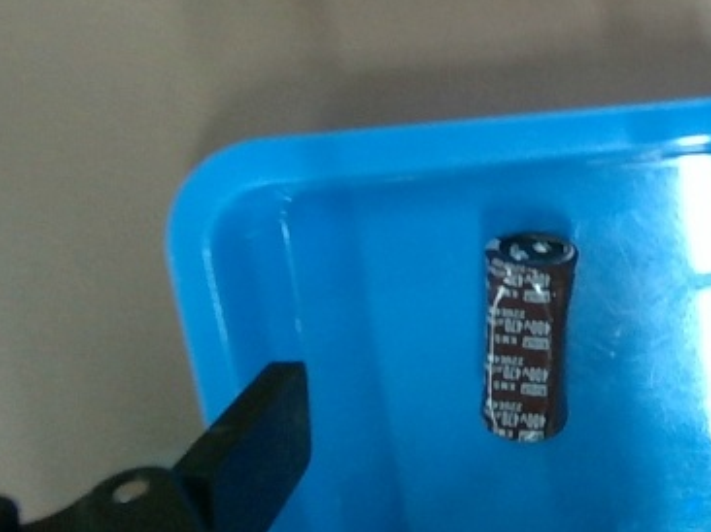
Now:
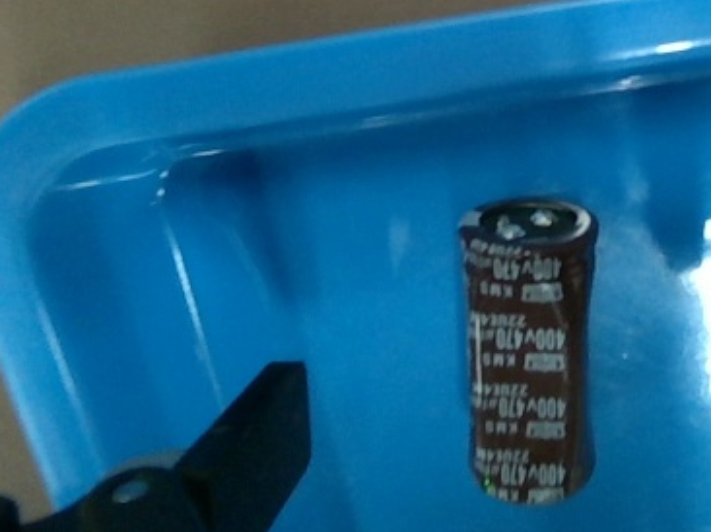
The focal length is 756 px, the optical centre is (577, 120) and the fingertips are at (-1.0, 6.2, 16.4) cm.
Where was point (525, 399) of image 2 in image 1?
[521, 367]
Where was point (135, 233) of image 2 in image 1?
[266, 241]
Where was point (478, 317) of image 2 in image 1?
[494, 310]
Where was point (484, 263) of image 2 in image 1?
[500, 274]
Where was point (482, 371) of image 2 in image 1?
[494, 347]
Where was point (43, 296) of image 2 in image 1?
[215, 278]
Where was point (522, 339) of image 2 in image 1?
[522, 326]
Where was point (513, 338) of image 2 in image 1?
[516, 325]
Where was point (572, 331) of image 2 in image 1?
[555, 323]
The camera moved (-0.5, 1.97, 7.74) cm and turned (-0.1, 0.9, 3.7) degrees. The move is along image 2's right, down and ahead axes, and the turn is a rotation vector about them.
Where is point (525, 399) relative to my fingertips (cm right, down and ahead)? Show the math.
In image 1: (521, 367)
Lens distortion: small
With the camera's turn undone = (521, 367) rotated by (0.1, -0.9, -3.7) degrees = (525, 369)
Parallax in y = 369 - 399 = -30 px
Pixels from centre = 369 - 120 = 249 px
Depth = (focal length · move down - pixels from centre · move ahead) / parallax = (756 · 1.97 - 249 · 7.74) / (-30) = (1489.32 - 1927.26) / (-30) = -437.94 / (-30) = 14.6 cm
Right of the camera = (x - centre x) · depth / focal length = (525 - 577) · 14.6 / 756 = -1.0 cm
Down from the camera = (y - centre y) · depth / focal length = (399 - 120) · 14.6 / 756 = 5.4 cm
From the fingertips = (right, down, depth) - fingertips = (-1.0, 5.4, 14.6) - (-1.0, 6.2, 16.4) = (0.0, -0.8, -1.8) cm
Between the fingers? yes
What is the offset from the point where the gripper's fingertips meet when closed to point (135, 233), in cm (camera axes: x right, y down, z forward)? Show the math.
In image 1: (266, 241)
Lens distortion: small
With the camera's turn undone = (266, 241) rotated by (0.1, -0.9, -3.7) degrees = (261, 261)
Parallax in x = 261 - 135 = 126 px
Pixels from centre = 261 - 577 = -316 px
Depth = (focal length · move right - pixels from centre · move ahead) / parallax = (756 · (-0.5) - (-316) · 7.74) / 126 = (-378 - (-2445.84)) / 126 = 2067.84 / 126 = 16.4 cm
Right of the camera = (x - centre x) · depth / focal length = (135 - 577) · 16.4 / 756 = -9.6 cm
Down from the camera = (y - centre y) · depth / focal length = (233 - 120) · 16.4 / 756 = 2.5 cm
From the fingertips = (right, down, depth) - fingertips = (-9.6, 2.5, 16.4) - (-1.0, 6.2, 16.4) = (-8.6, -3.7, 0.0) cm
Between the fingers? no
